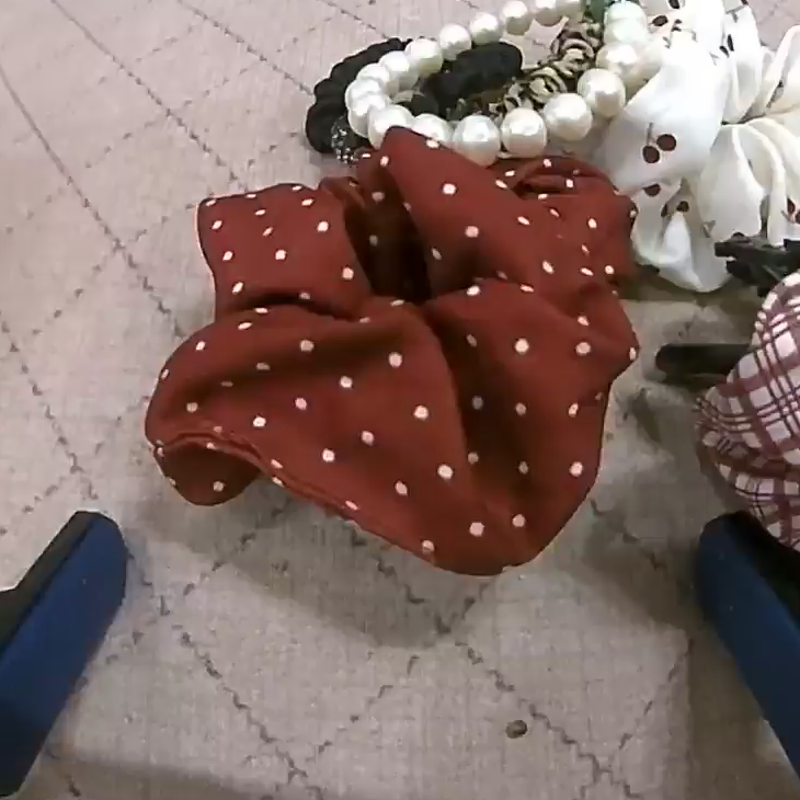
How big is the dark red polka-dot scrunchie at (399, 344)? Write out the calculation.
Real size: about 5.0 cm
Opposite edges: (355, 523), (449, 153)
Size in pixels = sqrt((449 - 355)^2 + (523 - 153)^2) = 382 px
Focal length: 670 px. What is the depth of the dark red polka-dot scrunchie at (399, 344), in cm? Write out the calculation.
Distance = focal length * real size / size in pixels = 670 * 5.0 / 382 = 8.8 cm
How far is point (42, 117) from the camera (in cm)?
17.2
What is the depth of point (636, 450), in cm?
11.2
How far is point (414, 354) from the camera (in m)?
0.080
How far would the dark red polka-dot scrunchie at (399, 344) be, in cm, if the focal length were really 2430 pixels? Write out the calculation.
Distance = focal length * real size / size in pixels = 2430 * 5.0 / 382 = 31.8 cm
